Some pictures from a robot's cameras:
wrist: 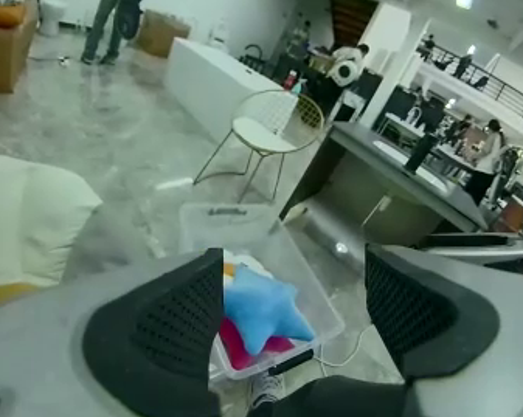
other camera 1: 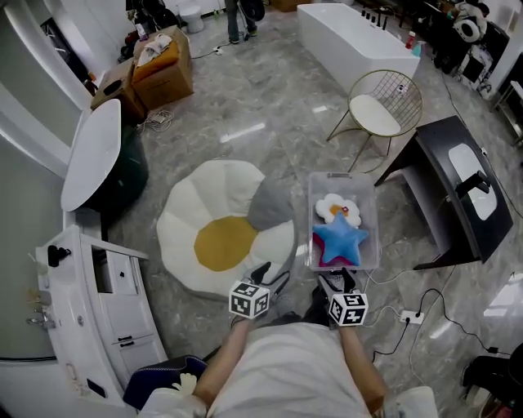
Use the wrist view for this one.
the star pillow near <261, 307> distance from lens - 0.71 meters.
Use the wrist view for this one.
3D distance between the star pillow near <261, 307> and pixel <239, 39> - 5.65 meters.
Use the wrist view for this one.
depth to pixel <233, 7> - 3.73 meters.
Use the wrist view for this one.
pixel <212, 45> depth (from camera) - 4.09 meters.
